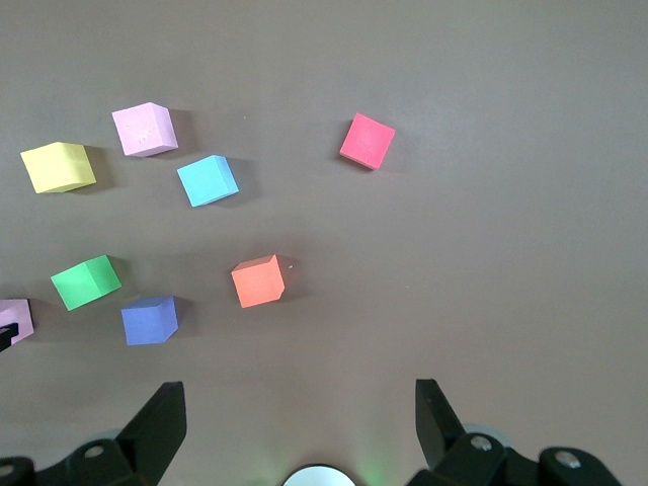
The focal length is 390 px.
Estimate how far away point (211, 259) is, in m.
0.651
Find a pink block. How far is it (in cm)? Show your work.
Pixel: (145, 129)
Edge pixels: (119, 137), (171, 122)
Size in the image = √((171 − 119)² + (137 − 122)²) = 54 px
Actual size ≈ 7.7 cm
Distance = focal length × actual size ÷ size in the image = 390 × 7.7 ÷ 54 = 55.6 cm
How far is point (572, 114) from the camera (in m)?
0.598
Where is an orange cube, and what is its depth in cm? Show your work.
Pixel: (257, 277)
Edge pixels: (253, 260), (263, 303)
Size in the image = √((263 − 253)² + (303 − 260)²) = 44 px
Actual size ≈ 6.6 cm
Distance = focal length × actual size ÷ size in the image = 390 × 6.6 ÷ 44 = 58.5 cm
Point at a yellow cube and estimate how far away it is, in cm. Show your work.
Pixel: (57, 166)
Edge pixels: (51, 144), (65, 191)
Size in the image = √((65 − 51)² + (191 − 144)²) = 49 px
Actual size ≈ 6.9 cm
Distance = focal length × actual size ÷ size in the image = 390 × 6.9 ÷ 49 = 54.9 cm
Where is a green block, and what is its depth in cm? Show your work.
Pixel: (88, 280)
Edge pixels: (78, 264), (94, 299)
Size in the image = √((94 − 78)² + (299 − 264)²) = 38 px
Actual size ≈ 5.8 cm
Distance = focal length × actual size ÷ size in the image = 390 × 5.8 ÷ 38 = 59.5 cm
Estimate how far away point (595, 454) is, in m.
0.692
